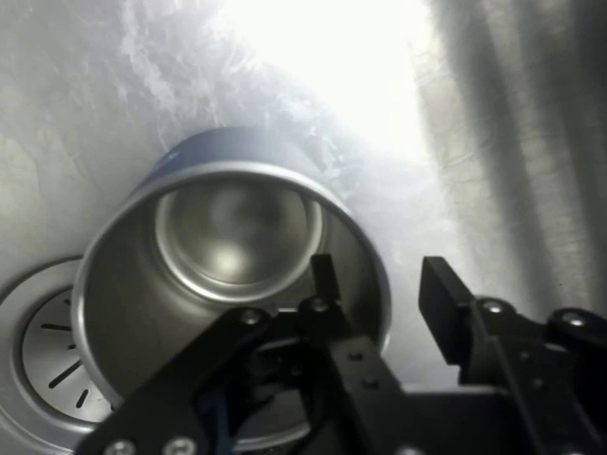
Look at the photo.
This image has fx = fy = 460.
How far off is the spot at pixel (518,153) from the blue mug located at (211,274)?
Close to 15.7 centimetres.
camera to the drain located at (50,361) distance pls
It's about 21.8 centimetres away.
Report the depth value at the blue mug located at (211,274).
Roughly 21.4 centimetres from the viewpoint.
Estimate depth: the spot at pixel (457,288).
Roughly 14.4 centimetres.
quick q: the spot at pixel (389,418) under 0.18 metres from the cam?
Yep.
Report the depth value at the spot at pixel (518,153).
22.5 centimetres.
